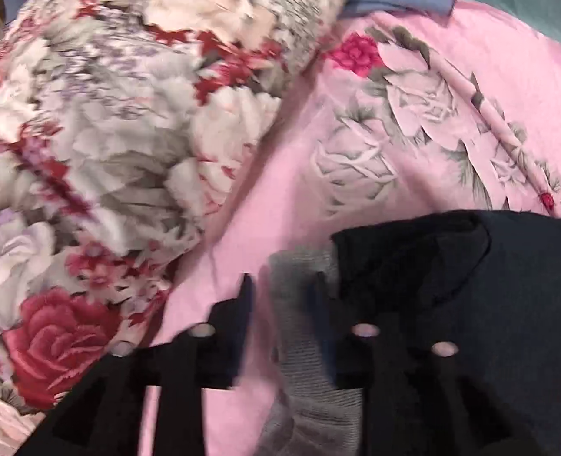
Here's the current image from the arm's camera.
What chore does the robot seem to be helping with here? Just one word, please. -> Laundry
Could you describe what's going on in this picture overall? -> A dark two-fingered gripper is reaching over a piece of dark clothing with a grey ribbed part, lying on pink floral fabric. Another bunched-up fabric with a bold flower print in white, grey and red fills the left side. The view is close up and a little blurry.
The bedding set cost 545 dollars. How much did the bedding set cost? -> The bedding set cost 545 dollars.
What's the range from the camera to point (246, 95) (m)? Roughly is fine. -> 0.13
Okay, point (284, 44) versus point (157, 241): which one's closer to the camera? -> point (157, 241)
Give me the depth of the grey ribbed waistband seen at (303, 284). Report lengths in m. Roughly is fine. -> 0.13
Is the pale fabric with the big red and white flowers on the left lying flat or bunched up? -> It is bunched up.
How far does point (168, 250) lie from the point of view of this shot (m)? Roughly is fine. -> 0.12
